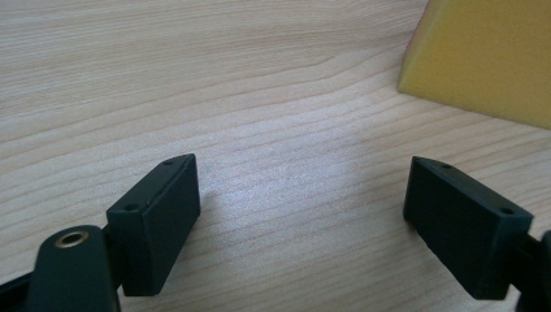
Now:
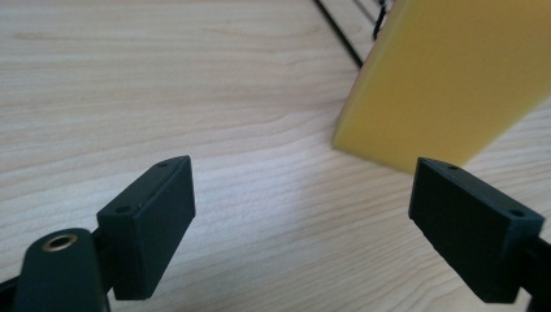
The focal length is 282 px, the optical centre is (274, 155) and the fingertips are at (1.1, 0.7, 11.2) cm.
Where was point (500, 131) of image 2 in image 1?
out of view
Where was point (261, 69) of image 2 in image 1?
[304, 4]
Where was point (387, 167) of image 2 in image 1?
[476, 112]
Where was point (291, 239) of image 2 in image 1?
[350, 206]
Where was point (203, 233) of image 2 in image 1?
[239, 199]
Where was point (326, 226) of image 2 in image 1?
[396, 189]
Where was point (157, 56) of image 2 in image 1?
[182, 1]
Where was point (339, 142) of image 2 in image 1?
[406, 88]
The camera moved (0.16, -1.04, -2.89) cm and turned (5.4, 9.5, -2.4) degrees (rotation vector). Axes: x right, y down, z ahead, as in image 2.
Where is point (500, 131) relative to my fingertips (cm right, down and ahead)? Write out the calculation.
Same point in image 1: out of view, so can't triangulate
Depth by eye: about 12.9 cm
Right of the camera: about 10.5 cm
Down from the camera: about -1.1 cm
From the fingertips = (right, down, depth) - fingertips = (10.5, -1.1, 12.9) - (1.1, 0.7, 11.2) = (9.4, -1.8, 1.7) cm
Is that point where the fingertips would close? no
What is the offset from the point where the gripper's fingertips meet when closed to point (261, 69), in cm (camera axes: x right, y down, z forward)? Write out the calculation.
Same point in image 1: (304, 4)
Lens distortion: small
Without the rotation = (304, 4) rotated by (-5.4, -9.5, 2.4) degrees = (262, 38)
Parallax in y = 38 - 69 = -31 px
Pixels from centre = 38 - 155 = -117 px
Depth = (focal length * move down - pixels from centre * move ahead) / parallax = (282 * (-1.04) - (-117) * (-2.89)) / (-31) = (-293.28 - 338.13) / (-31) = -631.41 / (-31) = 20.4 cm
Right of the camera = (x - centre x) * depth / focal length = (261 - 274) * 20.4 / 282 = -0.9 cm
Down from the camera = (y - centre y) * depth / focal length = (69 - 155) * 20.4 / 282 = -6.2 cm
From the fingertips = (right, down, depth) - fingertips = (-0.9, -6.2, 20.4) - (1.1, 0.7, 11.2) = (-2.0, -6.9, 9.2) cm
Is that point where the fingertips would close? no
